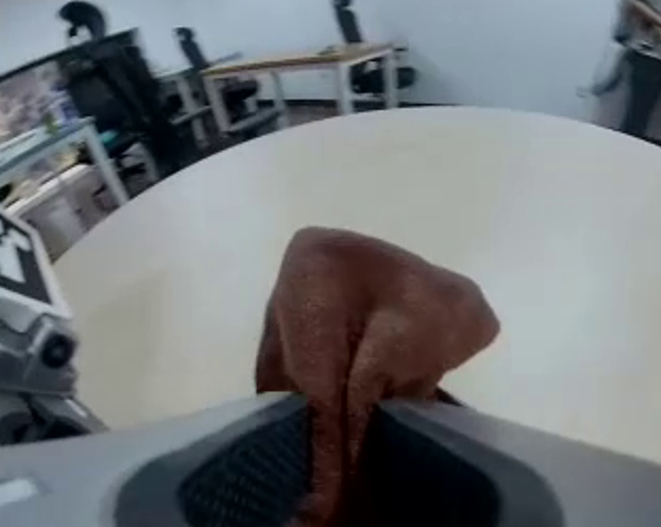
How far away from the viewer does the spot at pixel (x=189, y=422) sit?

The camera is 8.0 centimeters from the spot at pixel (x=189, y=422).

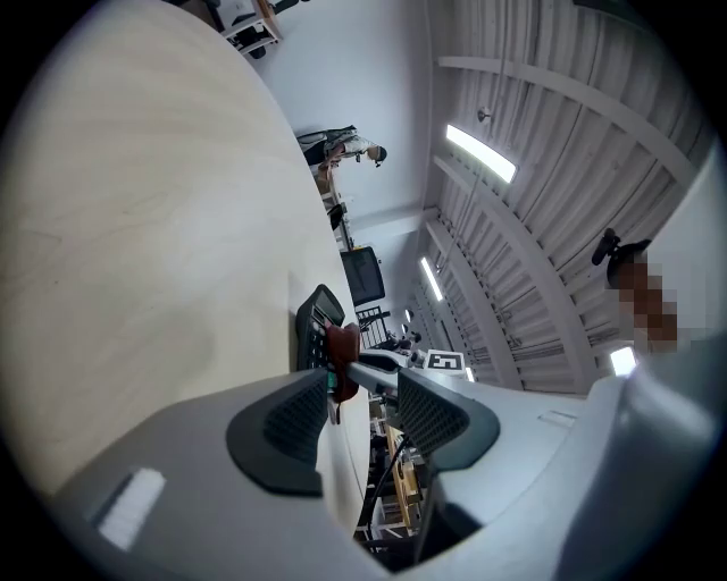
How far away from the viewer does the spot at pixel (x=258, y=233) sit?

The camera is 18.6 centimeters from the spot at pixel (x=258, y=233).

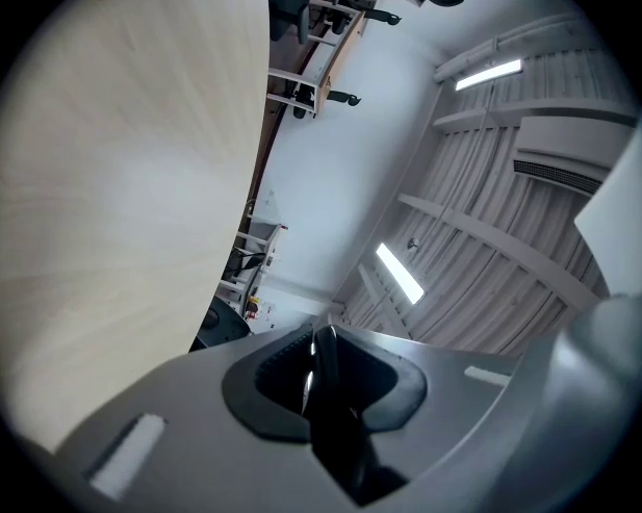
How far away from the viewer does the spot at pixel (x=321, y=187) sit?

The camera is 280.4 centimeters from the spot at pixel (x=321, y=187).

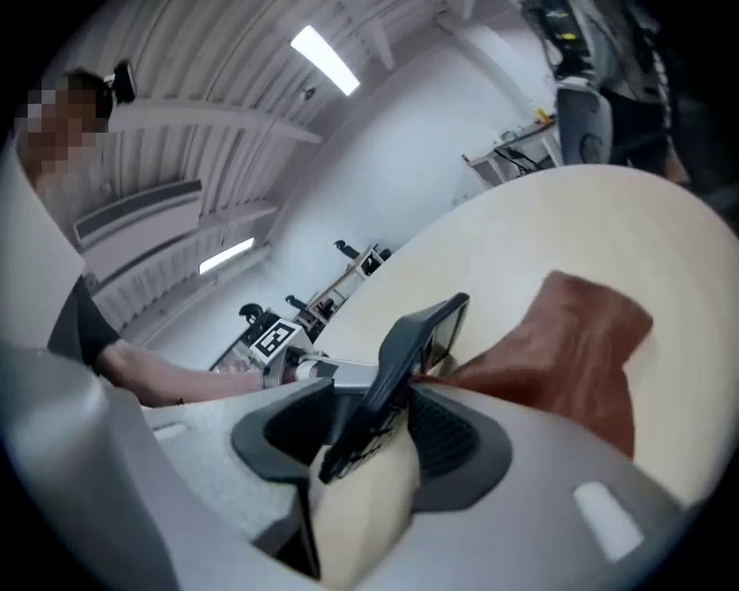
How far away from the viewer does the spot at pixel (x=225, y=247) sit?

The camera is 287.0 centimeters from the spot at pixel (x=225, y=247).

